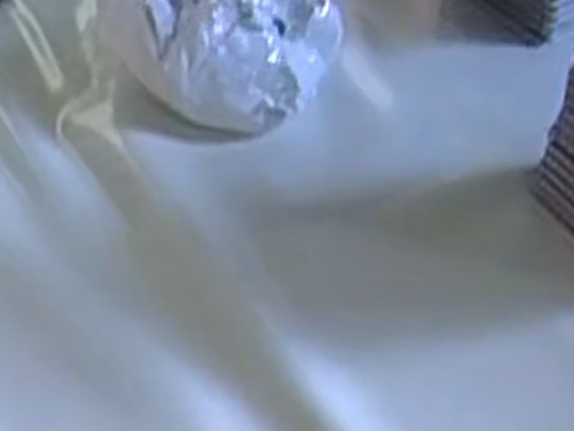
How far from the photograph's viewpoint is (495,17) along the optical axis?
1054 millimetres

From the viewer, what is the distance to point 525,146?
3.060ft

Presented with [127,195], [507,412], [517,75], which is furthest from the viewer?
[517,75]

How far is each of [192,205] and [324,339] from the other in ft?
0.52

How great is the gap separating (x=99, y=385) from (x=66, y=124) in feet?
0.88

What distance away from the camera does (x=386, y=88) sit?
97.8cm

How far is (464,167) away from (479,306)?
13.0 cm

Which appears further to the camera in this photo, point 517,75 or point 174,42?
point 517,75

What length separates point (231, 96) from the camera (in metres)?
0.90

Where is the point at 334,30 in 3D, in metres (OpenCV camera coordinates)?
(0.039, -0.160, 0.950)

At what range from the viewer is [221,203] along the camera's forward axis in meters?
0.88

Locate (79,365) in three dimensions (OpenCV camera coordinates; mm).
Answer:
(-148, 108, 766)

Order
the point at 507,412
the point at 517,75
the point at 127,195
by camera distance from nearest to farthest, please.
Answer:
the point at 507,412, the point at 127,195, the point at 517,75

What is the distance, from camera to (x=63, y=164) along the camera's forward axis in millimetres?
899

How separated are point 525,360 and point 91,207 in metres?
0.35

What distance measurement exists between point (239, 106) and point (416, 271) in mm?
199

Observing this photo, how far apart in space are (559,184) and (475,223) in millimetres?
68

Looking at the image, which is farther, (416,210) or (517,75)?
(517,75)

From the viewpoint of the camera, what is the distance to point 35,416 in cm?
73.0

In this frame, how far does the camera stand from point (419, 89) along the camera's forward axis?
97.9cm

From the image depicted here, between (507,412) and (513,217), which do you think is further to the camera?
(513,217)

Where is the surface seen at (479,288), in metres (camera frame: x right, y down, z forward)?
(0.140, 0.054, 0.846)

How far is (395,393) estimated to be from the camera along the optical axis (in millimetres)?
785
